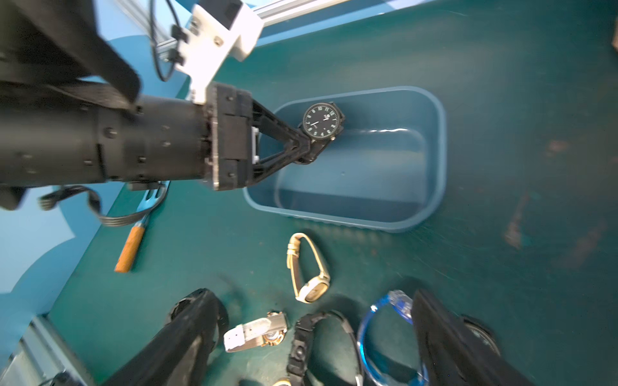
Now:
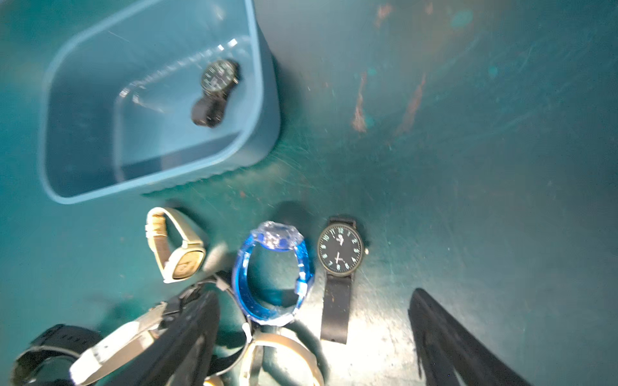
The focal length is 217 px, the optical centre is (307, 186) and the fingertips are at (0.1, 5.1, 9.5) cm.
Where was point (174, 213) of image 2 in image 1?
[313, 244]
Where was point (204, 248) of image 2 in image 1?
[328, 283]
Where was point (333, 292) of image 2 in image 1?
out of view
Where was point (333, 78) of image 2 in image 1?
[489, 186]
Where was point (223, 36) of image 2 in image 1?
[402, 124]
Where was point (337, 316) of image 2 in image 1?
out of view
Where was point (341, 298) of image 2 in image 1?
out of view
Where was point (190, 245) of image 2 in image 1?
[324, 277]
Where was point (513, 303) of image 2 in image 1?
out of view
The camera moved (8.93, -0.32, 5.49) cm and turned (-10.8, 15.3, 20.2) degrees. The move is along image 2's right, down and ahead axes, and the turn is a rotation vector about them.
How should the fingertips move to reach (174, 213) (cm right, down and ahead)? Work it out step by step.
Same point in image 1: (313, 244)
Lens distortion: small
Without the rotation = (313, 244) rotated by (10.8, -15.3, -20.2) degrees = (268, 208)
Parallax in x = 268 - 174 = 94 px
Pixels from centre = 268 - 307 = -39 px
Depth = (focal length * move right - pixels from centre * move ahead) / parallax = (217 * 8.93 - (-39) * 5.49) / 94 = (1937.81 - (-214.11)) / 94 = 2151.92 / 94 = 22.9 cm
Right of the camera ≈ -14.1 cm
Down from the camera ≈ 2.7 cm
From the fingertips = (right, down, depth) - fingertips = (-14.1, 2.7, 22.9) - (0.1, 5.1, 9.5) = (-14.2, -2.4, 13.4) cm
Is that point where the fingertips would close? no
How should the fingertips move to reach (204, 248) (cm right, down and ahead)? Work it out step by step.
Same point in image 1: (328, 283)
Lens distortion: small
Without the rotation = (328, 283) rotated by (10.8, -15.3, -20.2) degrees = (295, 235)
Parallax in x = 295 - 204 = 91 px
Pixels from centre = 295 - 307 = -12 px
Depth = (focal length * move right - pixels from centre * move ahead) / parallax = (217 * 8.93 - (-12) * 5.49) / 91 = (1937.81 - (-65.88)) / 91 = 2003.69 / 91 = 22.0 cm
Right of the camera ≈ -10.5 cm
Down from the camera ≈ 5.9 cm
From the fingertips = (right, down, depth) - fingertips = (-10.5, 5.9, 22.0) - (0.1, 5.1, 9.5) = (-10.6, 0.8, 12.5) cm
Is that point where the fingertips would close? no
